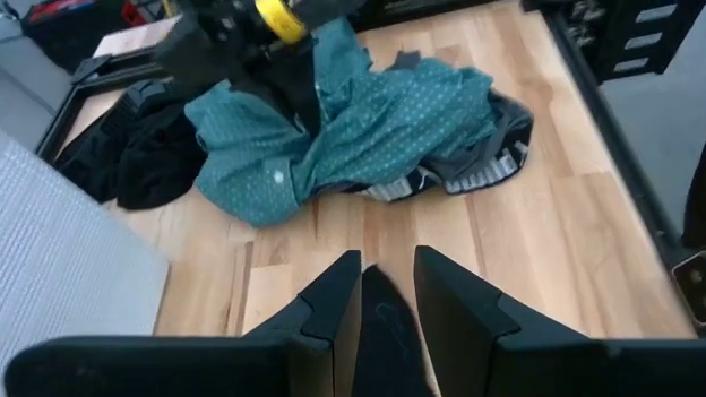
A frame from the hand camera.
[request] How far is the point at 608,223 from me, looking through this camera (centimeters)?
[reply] 31.3 centimeters
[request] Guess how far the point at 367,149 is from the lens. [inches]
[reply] 13.1 inches
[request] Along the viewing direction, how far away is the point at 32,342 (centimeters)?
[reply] 24.7 centimeters
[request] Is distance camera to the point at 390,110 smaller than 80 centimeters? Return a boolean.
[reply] True
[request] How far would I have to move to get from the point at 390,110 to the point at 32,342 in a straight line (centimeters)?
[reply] 31.4 centimeters
